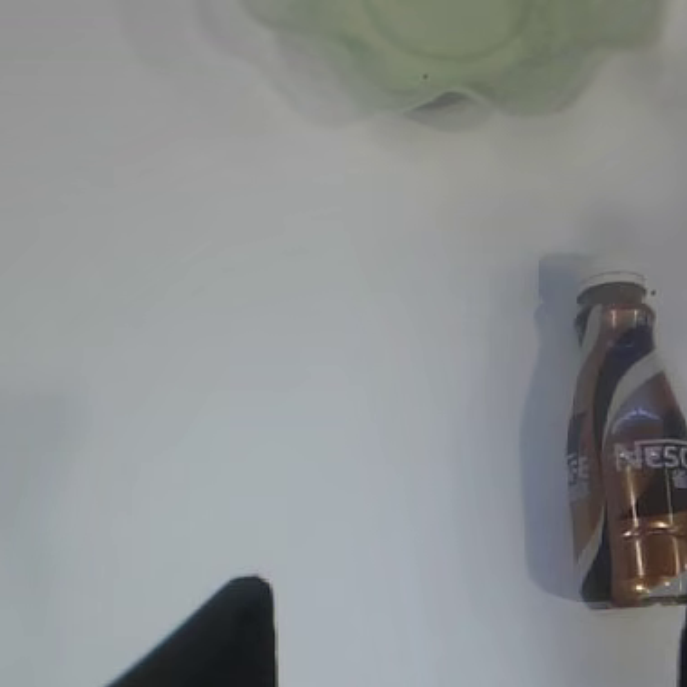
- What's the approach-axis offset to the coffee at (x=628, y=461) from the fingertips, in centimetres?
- 24.9 cm forward.
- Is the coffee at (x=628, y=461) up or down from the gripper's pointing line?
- It's down.
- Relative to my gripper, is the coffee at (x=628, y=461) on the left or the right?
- Confirmed: right.
